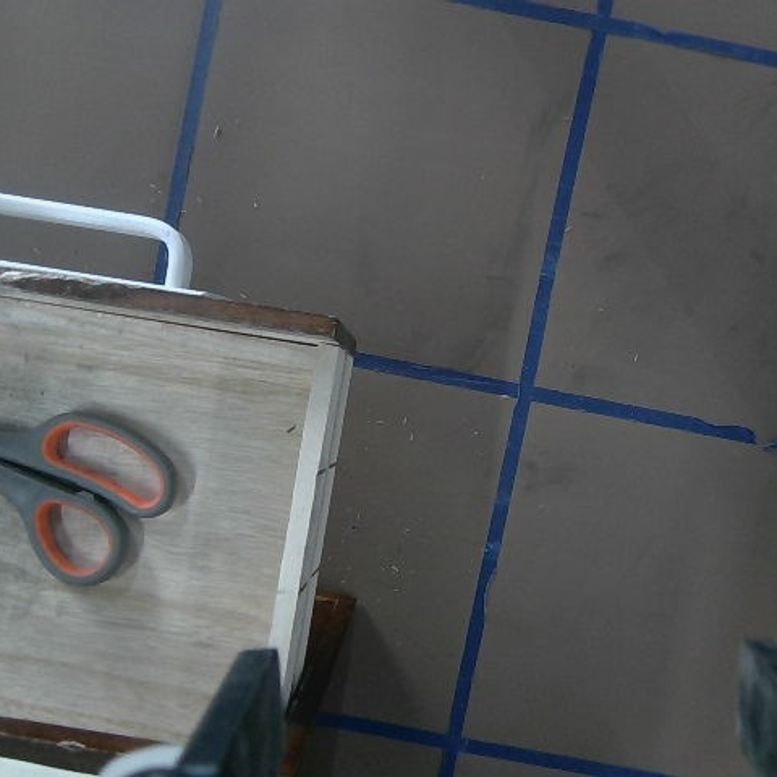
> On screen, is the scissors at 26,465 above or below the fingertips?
The scissors at 26,465 appears above the fingertips in the image.
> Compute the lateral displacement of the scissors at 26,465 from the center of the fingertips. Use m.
Approximately 0.215 meters left.
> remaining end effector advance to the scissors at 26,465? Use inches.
Roughly 7.8 inches ahead of the tips.
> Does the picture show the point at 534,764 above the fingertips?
No.
